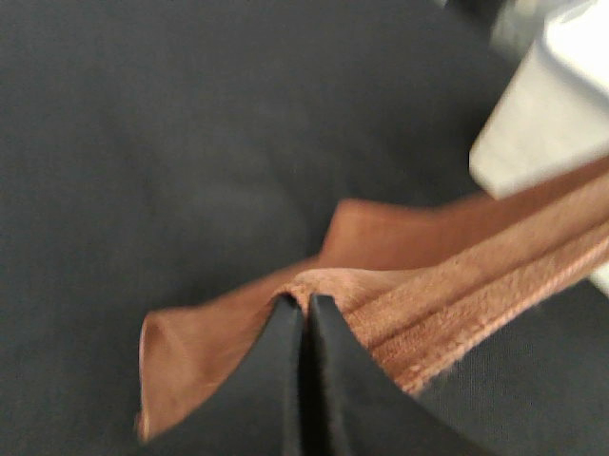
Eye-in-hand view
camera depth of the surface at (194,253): 51 centimetres
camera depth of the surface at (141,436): 41 centimetres
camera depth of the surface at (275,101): 66 centimetres
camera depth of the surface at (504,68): 78 centimetres
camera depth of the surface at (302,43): 74 centimetres
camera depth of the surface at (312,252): 53 centimetres
